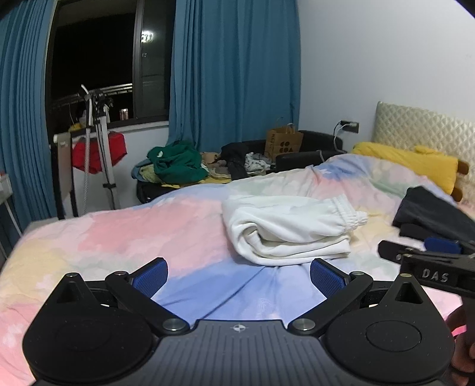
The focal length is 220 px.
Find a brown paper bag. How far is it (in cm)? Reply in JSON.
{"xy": [282, 139], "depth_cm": 194.3}
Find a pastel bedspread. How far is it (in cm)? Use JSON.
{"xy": [211, 283], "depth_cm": 41.3}
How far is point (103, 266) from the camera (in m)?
0.45
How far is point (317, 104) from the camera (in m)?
1.96
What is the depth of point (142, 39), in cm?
141.3
